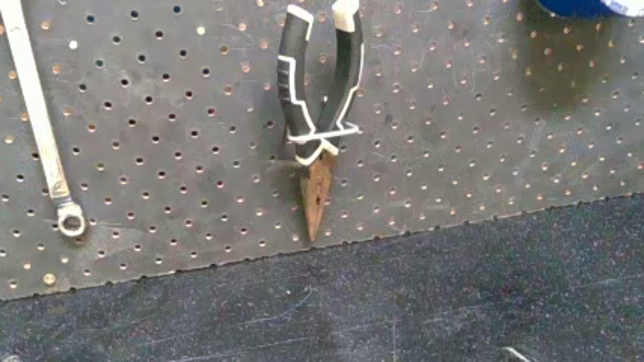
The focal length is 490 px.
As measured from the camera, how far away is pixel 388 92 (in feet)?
1.16

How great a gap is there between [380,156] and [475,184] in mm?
87

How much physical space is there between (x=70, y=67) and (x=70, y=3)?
1.43 inches

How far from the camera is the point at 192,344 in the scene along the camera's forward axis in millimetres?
291

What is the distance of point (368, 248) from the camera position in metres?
0.39

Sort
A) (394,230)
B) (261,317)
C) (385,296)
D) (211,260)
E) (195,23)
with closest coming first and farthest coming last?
(195,23)
(261,317)
(385,296)
(211,260)
(394,230)

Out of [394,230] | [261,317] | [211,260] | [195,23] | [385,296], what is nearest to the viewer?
[195,23]

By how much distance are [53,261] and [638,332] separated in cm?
37.6

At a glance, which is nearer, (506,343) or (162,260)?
(506,343)

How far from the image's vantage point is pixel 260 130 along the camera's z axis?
33.4 cm

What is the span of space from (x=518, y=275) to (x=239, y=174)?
20.6 cm

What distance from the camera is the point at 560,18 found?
1.218 ft

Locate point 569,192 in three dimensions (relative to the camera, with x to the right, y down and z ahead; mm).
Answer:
(200, 10, 434)

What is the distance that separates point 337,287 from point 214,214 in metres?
0.10

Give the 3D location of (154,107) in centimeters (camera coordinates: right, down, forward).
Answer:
(-10.8, -4.7, 30.5)

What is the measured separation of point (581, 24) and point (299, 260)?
10.24 inches

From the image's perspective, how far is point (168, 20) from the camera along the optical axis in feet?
0.95

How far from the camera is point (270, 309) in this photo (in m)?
0.32

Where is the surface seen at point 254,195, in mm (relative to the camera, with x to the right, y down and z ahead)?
(-50, 10, 351)

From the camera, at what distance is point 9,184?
0.29m

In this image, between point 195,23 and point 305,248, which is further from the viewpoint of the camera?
point 305,248

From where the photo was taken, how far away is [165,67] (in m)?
0.30

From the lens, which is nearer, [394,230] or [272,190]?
[272,190]
